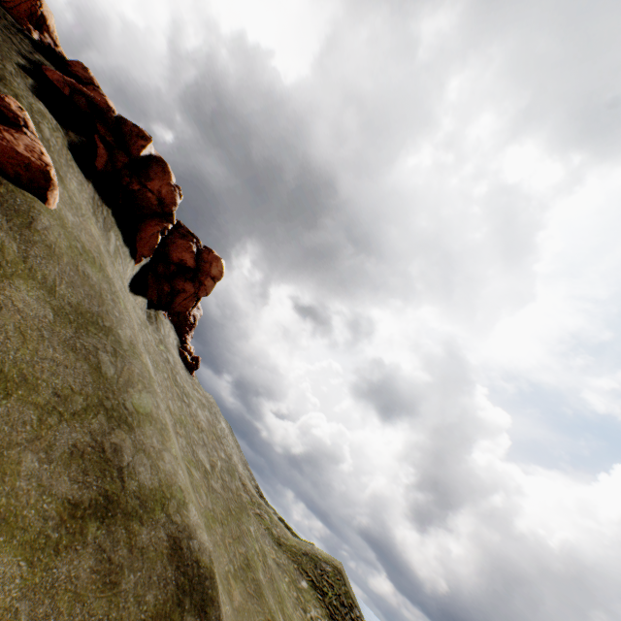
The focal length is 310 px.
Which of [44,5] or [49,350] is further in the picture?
[44,5]

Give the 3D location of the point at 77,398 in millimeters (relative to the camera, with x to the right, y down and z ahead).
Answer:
(-7598, 2859, 10109)

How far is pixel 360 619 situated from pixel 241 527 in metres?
25.8

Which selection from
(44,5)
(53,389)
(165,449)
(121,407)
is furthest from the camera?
(44,5)

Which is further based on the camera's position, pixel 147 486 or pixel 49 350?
pixel 147 486

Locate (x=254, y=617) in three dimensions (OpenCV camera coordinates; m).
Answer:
(-3.03, 16.67, 16.86)

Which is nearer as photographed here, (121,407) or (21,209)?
(21,209)

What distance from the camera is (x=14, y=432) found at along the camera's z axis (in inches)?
302

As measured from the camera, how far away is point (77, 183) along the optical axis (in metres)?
15.6

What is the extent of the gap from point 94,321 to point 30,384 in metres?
4.19

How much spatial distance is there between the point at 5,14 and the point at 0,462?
26.3m

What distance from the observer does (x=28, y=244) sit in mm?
10008

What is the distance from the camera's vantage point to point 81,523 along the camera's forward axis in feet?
27.4

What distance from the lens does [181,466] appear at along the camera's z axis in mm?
15938

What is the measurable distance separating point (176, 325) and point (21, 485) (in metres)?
25.7

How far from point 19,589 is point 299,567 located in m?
37.5

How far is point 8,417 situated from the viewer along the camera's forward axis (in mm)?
7652

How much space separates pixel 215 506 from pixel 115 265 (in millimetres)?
16353

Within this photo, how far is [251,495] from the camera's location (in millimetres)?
42094

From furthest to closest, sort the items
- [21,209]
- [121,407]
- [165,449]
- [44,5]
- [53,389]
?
[44,5], [165,449], [121,407], [21,209], [53,389]

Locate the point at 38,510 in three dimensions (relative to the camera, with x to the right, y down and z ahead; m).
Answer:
(-6.54, 4.81, 7.46)

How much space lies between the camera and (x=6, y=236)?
9.31 meters

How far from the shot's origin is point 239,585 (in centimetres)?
1720
